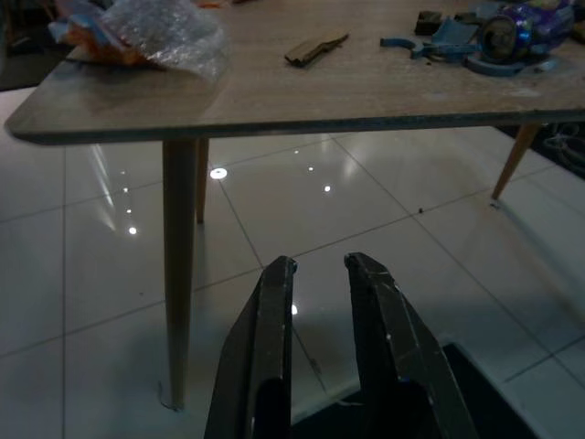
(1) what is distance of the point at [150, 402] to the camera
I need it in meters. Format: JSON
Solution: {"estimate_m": 0.836}
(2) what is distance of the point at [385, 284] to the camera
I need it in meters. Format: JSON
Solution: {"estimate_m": 0.088}
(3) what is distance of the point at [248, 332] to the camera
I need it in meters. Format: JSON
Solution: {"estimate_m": 0.076}
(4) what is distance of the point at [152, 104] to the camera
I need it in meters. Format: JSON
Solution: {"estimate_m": 0.400}
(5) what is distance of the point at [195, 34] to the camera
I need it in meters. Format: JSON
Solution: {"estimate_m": 0.449}
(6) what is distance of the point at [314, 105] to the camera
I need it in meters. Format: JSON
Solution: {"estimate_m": 0.411}
